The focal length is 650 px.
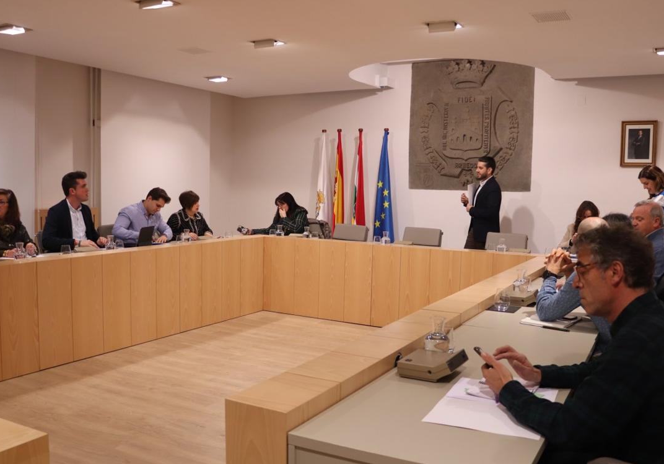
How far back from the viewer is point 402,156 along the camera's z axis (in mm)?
9932

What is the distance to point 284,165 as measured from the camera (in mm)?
11029

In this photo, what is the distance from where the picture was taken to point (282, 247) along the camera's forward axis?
7.11 meters

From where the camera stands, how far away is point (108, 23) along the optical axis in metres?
5.85

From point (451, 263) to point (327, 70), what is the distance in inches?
130

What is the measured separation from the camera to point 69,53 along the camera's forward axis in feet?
23.9

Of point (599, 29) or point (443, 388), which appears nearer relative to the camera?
point (443, 388)

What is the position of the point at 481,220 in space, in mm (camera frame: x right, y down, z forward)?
(1795, -137, 7775)

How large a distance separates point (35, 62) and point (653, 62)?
288 inches

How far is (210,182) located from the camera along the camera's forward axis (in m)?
11.1

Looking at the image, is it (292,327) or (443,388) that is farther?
(292,327)

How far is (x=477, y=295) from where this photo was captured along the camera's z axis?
3992 mm

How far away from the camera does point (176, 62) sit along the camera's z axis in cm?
784

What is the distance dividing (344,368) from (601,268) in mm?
918

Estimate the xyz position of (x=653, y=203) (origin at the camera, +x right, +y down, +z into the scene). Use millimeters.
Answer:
(1945, -174, 3937)

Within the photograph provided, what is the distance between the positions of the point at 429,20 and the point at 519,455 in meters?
4.60

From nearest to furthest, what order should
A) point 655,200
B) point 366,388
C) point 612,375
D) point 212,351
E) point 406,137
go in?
point 612,375 < point 366,388 < point 212,351 < point 655,200 < point 406,137

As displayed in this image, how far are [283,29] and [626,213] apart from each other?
5.14 m

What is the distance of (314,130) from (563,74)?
4030mm

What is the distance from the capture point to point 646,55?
22.6 feet

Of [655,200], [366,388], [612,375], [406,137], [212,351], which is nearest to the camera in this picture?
[612,375]

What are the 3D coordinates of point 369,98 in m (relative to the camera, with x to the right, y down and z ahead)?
(0.58, -2.09, 10.09)

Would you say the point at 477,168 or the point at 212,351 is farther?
the point at 477,168
